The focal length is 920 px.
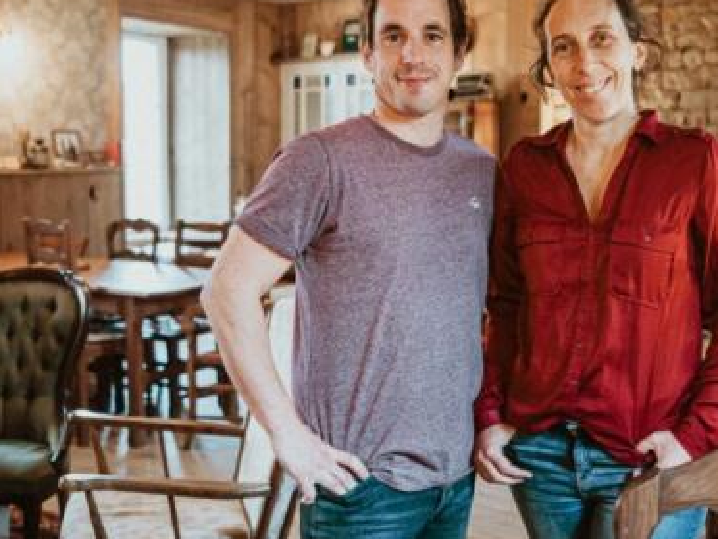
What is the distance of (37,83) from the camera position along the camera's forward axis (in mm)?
7459

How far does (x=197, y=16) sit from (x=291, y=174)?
765 centimetres

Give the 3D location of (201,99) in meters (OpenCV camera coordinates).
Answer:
(-1.58, -1.72, 9.42)

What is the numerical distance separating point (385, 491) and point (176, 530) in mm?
1031

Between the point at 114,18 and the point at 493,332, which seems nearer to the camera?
the point at 493,332

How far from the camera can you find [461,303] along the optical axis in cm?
157

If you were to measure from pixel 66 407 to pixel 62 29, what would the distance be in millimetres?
4860

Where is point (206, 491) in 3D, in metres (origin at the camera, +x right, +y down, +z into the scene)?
(-0.37, 0.55, 2.36)

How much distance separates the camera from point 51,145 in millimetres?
7540

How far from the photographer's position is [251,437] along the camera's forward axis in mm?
2792

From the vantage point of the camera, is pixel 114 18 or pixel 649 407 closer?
pixel 649 407

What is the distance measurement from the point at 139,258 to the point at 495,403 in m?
5.27

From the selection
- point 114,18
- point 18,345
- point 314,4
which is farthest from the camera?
point 314,4

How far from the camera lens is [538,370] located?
153 cm

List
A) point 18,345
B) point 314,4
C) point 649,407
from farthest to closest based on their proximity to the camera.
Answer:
point 314,4 → point 18,345 → point 649,407

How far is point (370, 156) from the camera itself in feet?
5.09

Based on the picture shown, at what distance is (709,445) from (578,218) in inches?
16.7

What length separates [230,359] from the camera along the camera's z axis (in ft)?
5.03

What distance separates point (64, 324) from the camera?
3.63 meters

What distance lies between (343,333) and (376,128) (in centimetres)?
36

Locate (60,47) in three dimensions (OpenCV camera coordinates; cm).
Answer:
(-238, -179, 760)

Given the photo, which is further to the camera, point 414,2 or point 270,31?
point 270,31

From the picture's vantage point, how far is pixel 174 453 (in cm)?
472
